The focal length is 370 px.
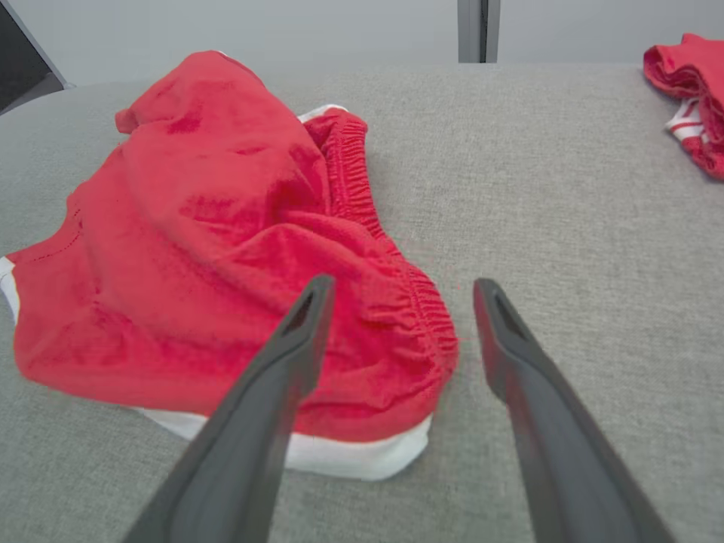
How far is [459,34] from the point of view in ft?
1.851

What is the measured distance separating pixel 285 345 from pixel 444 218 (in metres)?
0.131

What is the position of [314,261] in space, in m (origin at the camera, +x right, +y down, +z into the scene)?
(-0.019, -0.004, 0.152)

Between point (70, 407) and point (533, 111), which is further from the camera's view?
point (533, 111)

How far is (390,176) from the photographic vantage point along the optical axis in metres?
0.223

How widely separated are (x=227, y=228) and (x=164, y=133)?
11.4 cm

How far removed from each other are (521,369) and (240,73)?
10.26 inches

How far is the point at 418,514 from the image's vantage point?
0.395 ft

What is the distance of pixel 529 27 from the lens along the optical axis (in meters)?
0.521

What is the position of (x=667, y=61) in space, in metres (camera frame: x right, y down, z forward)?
(0.224, -0.156, 0.238)

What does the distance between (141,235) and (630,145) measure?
0.887 ft

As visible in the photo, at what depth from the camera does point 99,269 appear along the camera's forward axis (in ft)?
0.596

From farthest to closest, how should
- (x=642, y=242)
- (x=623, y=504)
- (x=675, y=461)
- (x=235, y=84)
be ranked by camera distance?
(x=235, y=84), (x=642, y=242), (x=675, y=461), (x=623, y=504)

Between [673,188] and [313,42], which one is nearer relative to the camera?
[673,188]

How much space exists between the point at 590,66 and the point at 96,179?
14.83 inches

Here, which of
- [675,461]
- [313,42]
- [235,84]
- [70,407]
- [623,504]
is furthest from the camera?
[313,42]

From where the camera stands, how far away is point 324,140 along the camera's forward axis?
0.204 meters

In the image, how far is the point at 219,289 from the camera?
15.9 cm

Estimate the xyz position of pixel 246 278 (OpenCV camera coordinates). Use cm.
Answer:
(-4.5, 0.3, 15.1)

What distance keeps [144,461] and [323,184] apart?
141mm

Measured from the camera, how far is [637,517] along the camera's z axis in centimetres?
4.7

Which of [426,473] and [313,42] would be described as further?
[313,42]

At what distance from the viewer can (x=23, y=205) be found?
29.6cm
